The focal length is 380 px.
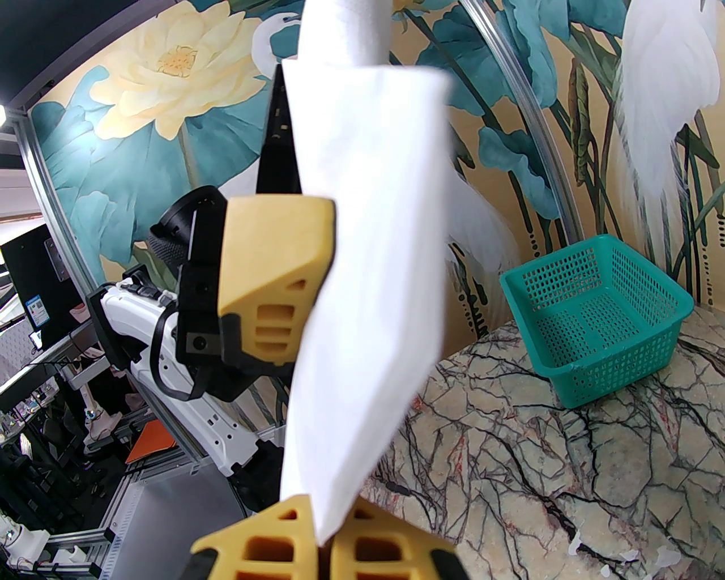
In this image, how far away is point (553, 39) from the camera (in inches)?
18.72

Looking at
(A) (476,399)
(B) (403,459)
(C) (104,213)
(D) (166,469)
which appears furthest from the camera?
(D) (166,469)

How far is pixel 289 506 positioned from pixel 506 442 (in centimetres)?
47.6

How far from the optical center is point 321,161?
8.7cm

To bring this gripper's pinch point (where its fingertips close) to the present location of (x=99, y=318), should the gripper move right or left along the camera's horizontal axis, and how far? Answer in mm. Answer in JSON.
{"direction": "left", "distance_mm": 273}

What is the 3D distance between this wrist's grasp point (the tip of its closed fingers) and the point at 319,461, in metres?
0.03

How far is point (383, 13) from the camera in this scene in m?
0.09

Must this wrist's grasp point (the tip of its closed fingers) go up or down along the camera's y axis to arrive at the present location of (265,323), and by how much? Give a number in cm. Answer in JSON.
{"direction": "up", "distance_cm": 4.1}

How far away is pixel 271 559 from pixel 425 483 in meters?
0.47

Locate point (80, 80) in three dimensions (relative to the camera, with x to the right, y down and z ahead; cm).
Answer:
(-53.8, -46.5, 58.1)

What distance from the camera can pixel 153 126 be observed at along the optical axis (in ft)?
2.07

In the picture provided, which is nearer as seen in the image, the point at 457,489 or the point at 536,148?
the point at 457,489

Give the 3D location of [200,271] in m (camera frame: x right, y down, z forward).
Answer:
(-0.053, -0.009, 0.153)

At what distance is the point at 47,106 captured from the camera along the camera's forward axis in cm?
58.2

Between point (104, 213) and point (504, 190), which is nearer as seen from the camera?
point (104, 213)

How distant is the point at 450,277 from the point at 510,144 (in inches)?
12.85

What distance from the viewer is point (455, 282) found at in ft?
2.48

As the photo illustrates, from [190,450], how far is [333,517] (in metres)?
0.82

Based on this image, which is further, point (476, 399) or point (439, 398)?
point (439, 398)

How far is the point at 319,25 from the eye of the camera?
8.8 cm

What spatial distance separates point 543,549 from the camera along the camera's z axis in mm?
271

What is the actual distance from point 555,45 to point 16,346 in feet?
14.91

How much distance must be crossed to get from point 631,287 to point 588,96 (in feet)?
1.17

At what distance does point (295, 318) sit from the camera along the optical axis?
0.338 ft

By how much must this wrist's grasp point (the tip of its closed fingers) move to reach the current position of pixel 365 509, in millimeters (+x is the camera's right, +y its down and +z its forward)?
(6, 0, -15)

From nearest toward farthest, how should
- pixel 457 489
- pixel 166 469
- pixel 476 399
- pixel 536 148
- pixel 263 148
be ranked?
1. pixel 263 148
2. pixel 457 489
3. pixel 476 399
4. pixel 536 148
5. pixel 166 469

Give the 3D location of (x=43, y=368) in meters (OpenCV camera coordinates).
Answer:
(-0.667, 0.177, 0.685)
